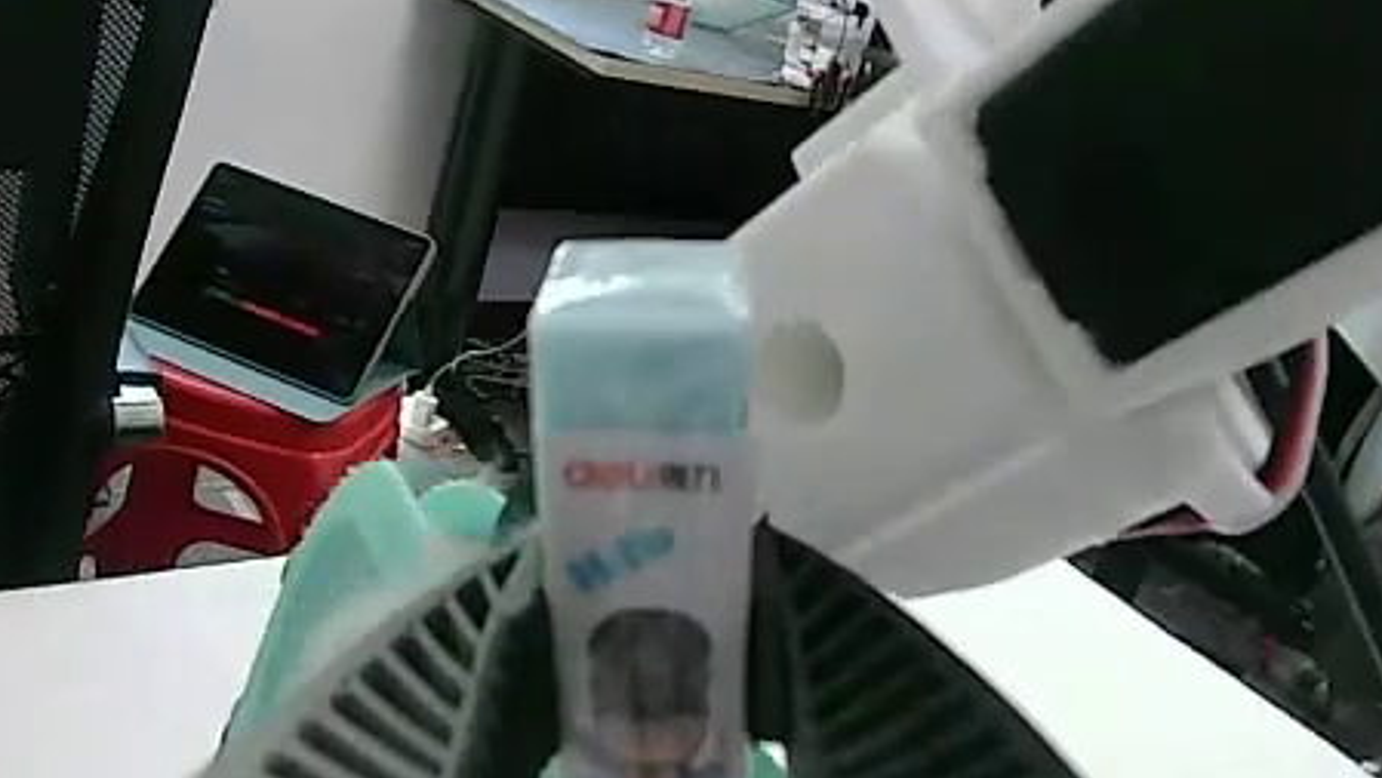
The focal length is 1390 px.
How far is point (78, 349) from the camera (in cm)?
71.0
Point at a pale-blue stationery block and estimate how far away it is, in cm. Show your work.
Pixel: (647, 444)
Edge pixels: (550, 602), (750, 594)
Apparent size = √((750 − 550)² + (602 − 594)²) = 200 px
Actual size ≈ 1.7 cm
Depth = focal length × actual size / apparent size = 1390 × 1.7 / 200 = 11.8 cm
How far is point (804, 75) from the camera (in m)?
2.156
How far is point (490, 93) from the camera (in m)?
2.130
